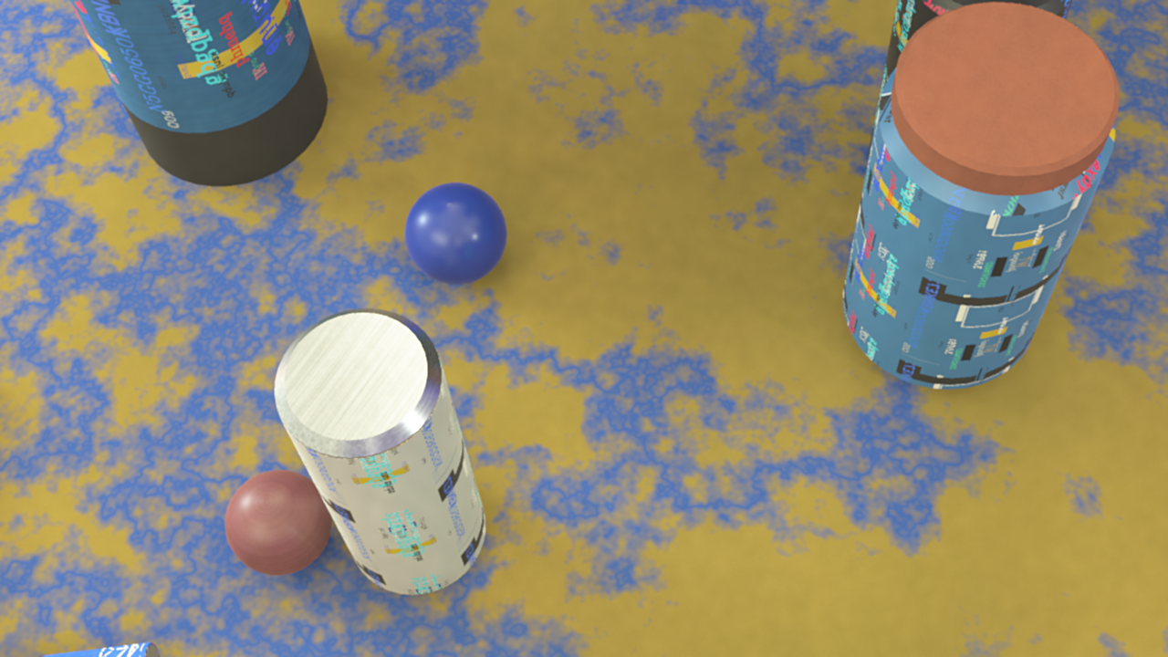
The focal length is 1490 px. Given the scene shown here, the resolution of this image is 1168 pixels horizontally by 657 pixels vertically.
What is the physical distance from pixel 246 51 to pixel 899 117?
0.271m

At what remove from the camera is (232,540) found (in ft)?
1.816

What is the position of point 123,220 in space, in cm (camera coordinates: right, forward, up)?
(-20.5, 66.3, 4.8)

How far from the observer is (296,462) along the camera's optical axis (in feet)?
1.968

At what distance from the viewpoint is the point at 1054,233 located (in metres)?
0.503

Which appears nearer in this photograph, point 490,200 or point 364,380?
point 364,380

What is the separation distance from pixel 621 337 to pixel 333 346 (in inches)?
6.98

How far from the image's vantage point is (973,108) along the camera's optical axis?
483mm

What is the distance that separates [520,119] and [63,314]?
0.218m

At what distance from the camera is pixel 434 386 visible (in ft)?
1.524

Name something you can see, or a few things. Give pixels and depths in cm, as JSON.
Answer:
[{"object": "can", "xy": [383, 447], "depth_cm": 45.6}]

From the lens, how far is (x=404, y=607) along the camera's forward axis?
0.567m

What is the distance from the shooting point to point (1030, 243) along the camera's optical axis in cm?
50.2

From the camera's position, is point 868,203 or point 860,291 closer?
point 868,203

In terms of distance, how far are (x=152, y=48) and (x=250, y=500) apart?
184 millimetres

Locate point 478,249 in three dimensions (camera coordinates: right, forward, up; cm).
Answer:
(-4.3, 60.7, 3.2)

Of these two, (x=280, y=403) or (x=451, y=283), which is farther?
(x=451, y=283)

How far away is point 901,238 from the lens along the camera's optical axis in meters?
0.523
